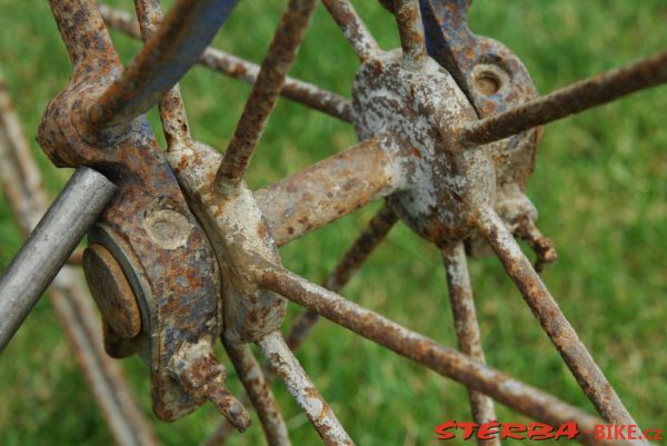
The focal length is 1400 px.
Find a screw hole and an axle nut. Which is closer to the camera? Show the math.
Screw hole: at (489, 79), depth: about 62.0 cm
Axle nut: at (111, 291), depth: about 56.2 cm
Compare the depths: 56.2 < 62.0
Answer: axle nut
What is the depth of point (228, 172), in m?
0.549
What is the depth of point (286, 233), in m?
0.591
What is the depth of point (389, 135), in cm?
60.4
